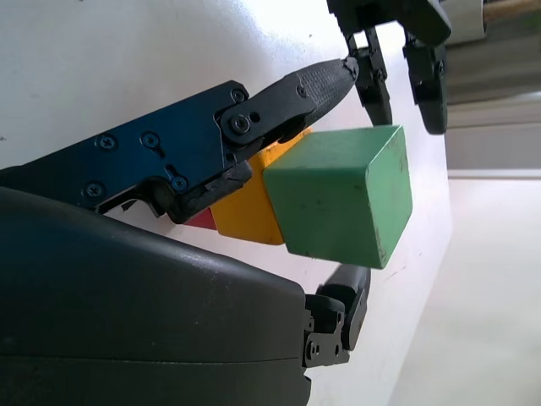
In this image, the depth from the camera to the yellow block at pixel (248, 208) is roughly 153mm.
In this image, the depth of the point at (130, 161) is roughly 76mm.
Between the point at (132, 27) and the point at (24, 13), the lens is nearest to the point at (24, 13).
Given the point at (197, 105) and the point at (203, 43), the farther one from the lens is the point at (203, 43).
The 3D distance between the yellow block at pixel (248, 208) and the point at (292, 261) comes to 200mm.
